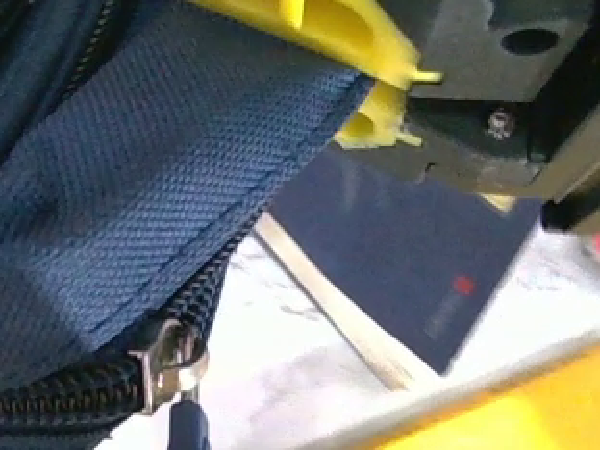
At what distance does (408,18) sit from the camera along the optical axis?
0.089 m

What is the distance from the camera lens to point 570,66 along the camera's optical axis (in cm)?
10.5

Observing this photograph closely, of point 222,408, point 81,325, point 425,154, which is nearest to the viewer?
point 81,325

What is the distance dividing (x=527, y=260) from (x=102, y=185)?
28.1 cm

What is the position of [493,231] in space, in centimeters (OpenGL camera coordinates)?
(7.1, -0.4, -29.6)

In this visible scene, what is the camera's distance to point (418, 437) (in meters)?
0.260

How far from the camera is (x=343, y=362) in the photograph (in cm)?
26.6

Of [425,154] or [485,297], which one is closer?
[425,154]

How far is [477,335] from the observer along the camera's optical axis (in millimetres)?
308

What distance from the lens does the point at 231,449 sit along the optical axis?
0.230 m

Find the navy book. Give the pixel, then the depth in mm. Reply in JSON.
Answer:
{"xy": [412, 266], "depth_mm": 273}

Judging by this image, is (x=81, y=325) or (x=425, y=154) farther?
(x=425, y=154)

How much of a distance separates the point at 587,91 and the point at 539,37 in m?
0.011

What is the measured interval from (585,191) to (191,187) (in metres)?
0.083

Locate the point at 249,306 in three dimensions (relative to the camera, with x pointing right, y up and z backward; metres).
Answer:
(-0.017, -0.027, -0.251)

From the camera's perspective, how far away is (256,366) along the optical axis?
0.246 metres

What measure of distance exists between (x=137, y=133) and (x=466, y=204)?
22.3cm

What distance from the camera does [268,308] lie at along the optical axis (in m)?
0.255
